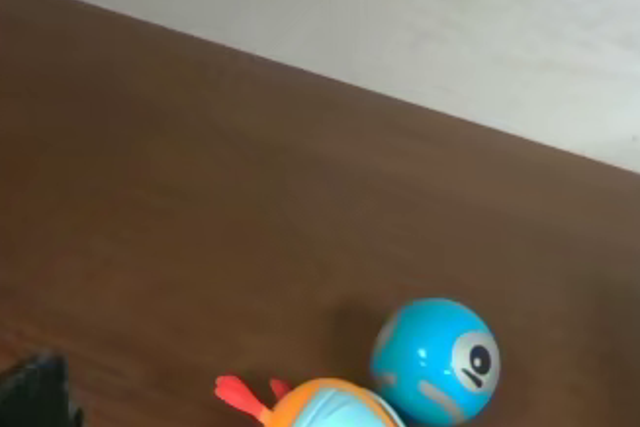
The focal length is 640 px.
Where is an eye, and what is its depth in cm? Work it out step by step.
Pixel: (474, 351)
Endpoints: (476, 332), (476, 392)
Span in pixels = 392 - 332 = 60 px
Physical span ≈ 2.6 cm
Depth = focal length × physical span / span in pixels = 640 × 2.6 / 60 = 27.7 cm
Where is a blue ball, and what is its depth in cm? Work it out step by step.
Pixel: (435, 351)
Endpoints: (379, 333), (491, 389)
Span in pixels = √((491 - 379)² + (389 - 333)²) = 125 px
Physical span ≈ 5.5 cm
Depth = focal length × physical span / span in pixels = 640 × 5.5 / 125 = 28.2 cm
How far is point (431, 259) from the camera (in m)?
0.421
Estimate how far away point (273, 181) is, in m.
0.458
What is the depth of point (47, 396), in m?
0.088
